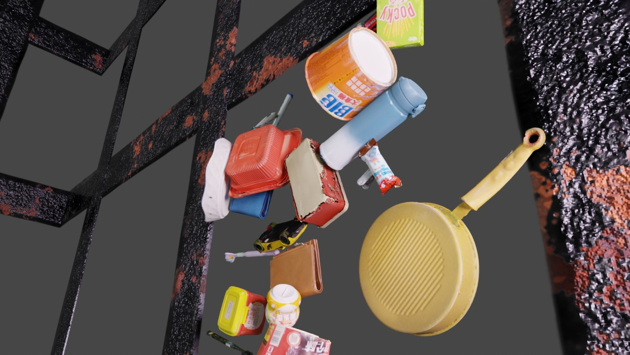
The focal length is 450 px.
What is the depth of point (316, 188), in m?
0.86
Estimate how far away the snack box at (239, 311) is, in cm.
92.2
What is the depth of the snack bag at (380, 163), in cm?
79.9
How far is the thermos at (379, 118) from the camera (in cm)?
83.2
